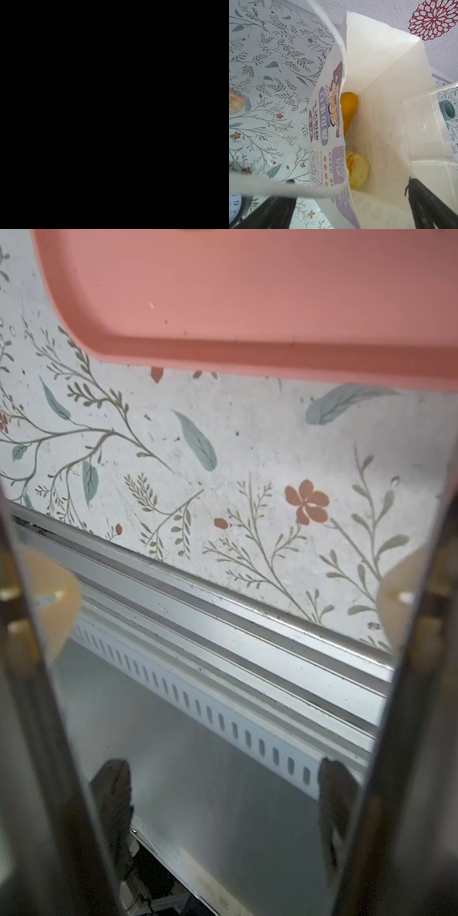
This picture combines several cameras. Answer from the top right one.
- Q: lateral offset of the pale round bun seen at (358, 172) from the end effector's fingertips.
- It comes to 1.1 cm right.
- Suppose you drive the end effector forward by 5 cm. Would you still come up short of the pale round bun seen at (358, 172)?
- yes
